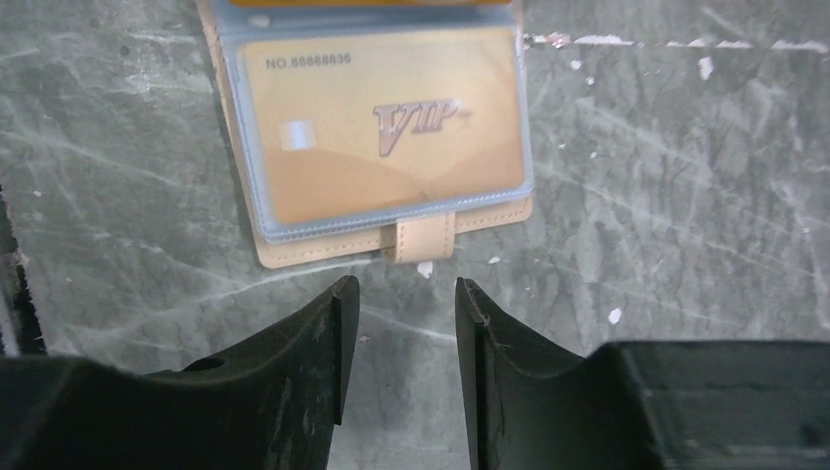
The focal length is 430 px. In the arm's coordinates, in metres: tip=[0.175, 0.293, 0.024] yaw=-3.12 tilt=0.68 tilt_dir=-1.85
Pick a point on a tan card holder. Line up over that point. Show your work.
Tan card holder: at (416, 240)
Where the gripper would land: (397, 270)
Offset right in the picture ≈ 0.006 m
Offset up in the picture ≈ 0.013 m
Picture right, in the arm's axes = (cos(yaw), sin(yaw)) = (cos(-3.12), sin(-3.12)) = (-1.000, -0.022)
Picture up, in the arm's axes = (-sin(yaw), cos(yaw)) = (0.022, -1.000)
Move = offset right * picture right + offset up * picture up = 0.006 * (-1.000, -0.022) + 0.013 * (0.022, -1.000) = (-0.006, -0.013) m
Target = tip + move = (0.175, 0.293) + (-0.006, -0.013) = (0.169, 0.280) m
Length of the move = sqrt((-0.006)^2 + (-0.013)^2) = 0.014 m
Lined up already (within 0.02 m)? 0.014 < 0.02, so yes
